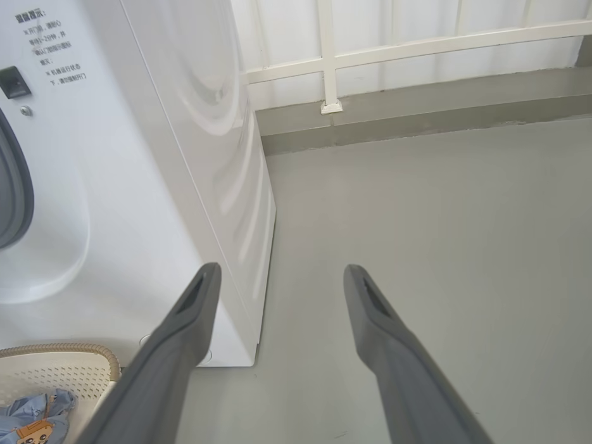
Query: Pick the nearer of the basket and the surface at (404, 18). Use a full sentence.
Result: Of the basket and the surface at (404, 18), the shallower in depth is the basket.
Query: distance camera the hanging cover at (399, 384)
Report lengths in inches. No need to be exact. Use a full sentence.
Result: I don't see the hanging cover anywhere in the frame.
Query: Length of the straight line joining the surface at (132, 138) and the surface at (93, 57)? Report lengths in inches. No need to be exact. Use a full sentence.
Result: The straight-line distance between the surface at (132, 138) and the surface at (93, 57) is 2 inches.
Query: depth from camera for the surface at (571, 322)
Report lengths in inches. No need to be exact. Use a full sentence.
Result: Looking through the camera, the surface at (571, 322) is about 18 inches away.
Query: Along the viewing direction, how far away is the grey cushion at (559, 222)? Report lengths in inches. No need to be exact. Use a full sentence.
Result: There isn't a grey cushion in this view.
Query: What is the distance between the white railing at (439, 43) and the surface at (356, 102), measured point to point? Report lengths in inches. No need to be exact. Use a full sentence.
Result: The Euclidean distance from the white railing at (439, 43) to the surface at (356, 102) measures 11 inches.
